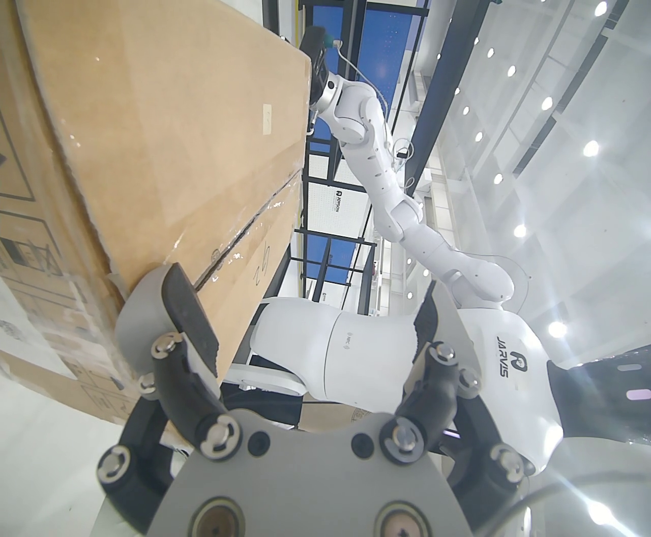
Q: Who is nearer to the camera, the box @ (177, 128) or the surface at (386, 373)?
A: the box @ (177, 128)
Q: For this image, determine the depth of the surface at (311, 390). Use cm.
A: 55.0 cm
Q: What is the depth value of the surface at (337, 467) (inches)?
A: 2.1 in
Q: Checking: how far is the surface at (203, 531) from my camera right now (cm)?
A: 4.4 cm
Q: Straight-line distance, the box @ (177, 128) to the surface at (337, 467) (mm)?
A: 124 mm
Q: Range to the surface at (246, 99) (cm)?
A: 14.4 cm
